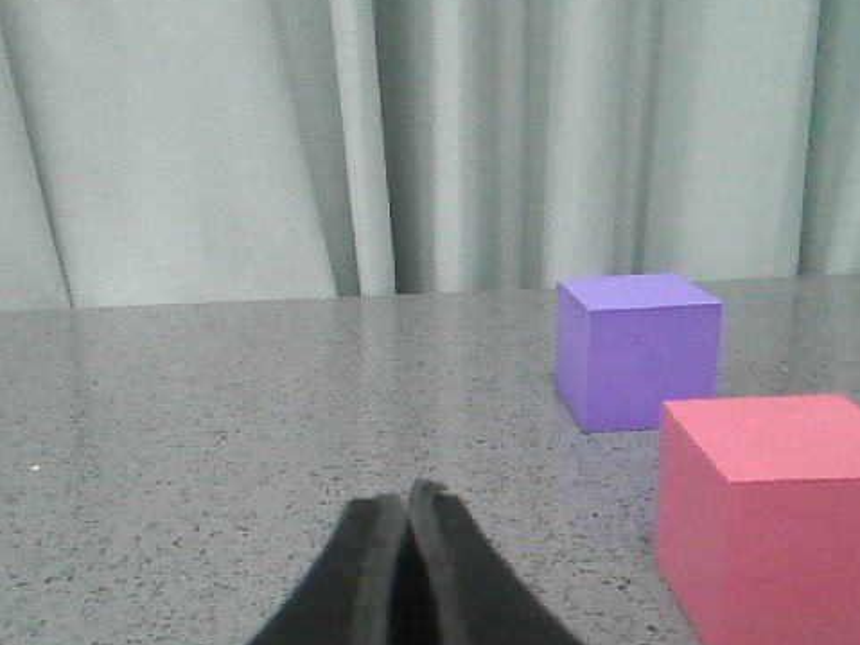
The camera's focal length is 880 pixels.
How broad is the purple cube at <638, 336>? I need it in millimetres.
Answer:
76 mm.
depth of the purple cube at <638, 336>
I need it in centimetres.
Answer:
39.4 cm.
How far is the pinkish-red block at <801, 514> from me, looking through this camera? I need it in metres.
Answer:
0.236 m.
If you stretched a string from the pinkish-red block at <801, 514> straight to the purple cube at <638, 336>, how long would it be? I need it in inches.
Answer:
6.5 in.
